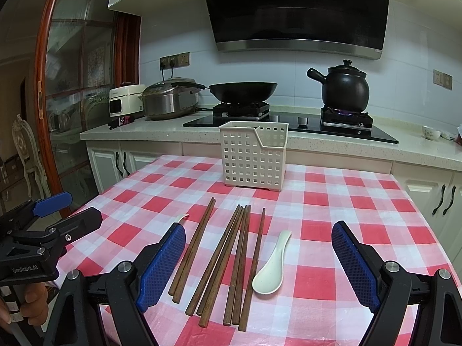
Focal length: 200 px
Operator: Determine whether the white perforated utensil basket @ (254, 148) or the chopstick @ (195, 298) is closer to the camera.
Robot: The chopstick
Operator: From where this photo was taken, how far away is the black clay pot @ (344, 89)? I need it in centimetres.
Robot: 69.5 centimetres
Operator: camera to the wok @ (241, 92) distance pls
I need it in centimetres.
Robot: 77.8 centimetres
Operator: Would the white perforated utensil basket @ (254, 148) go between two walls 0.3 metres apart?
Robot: Yes
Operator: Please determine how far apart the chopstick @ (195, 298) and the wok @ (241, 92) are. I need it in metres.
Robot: 0.741 metres
